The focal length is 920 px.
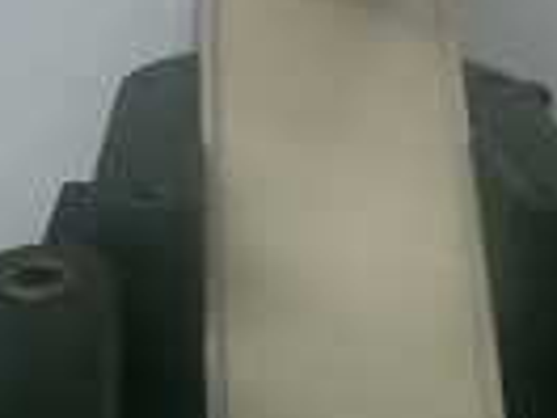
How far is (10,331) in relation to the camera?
0.067 metres

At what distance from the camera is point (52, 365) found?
64 mm

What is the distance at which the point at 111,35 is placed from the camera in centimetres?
20.5

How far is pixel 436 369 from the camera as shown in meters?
0.079

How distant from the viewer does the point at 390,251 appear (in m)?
0.083

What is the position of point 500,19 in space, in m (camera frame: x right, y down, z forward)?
(0.044, -0.038, 0.181)

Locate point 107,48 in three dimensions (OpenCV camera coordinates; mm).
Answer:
(-39, -36, 204)

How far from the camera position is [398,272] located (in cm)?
8.2

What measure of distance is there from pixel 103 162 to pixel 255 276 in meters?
0.018

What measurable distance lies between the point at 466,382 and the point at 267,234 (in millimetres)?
21

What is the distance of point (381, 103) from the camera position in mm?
88

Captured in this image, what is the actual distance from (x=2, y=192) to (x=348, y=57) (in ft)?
0.410

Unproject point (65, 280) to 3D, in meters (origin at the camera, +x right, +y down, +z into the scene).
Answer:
(-0.017, 0.006, 0.073)

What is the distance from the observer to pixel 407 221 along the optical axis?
84mm

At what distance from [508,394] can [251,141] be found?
0.107ft

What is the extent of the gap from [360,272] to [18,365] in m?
0.032

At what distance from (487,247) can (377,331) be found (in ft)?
0.044

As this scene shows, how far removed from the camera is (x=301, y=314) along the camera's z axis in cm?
8.0
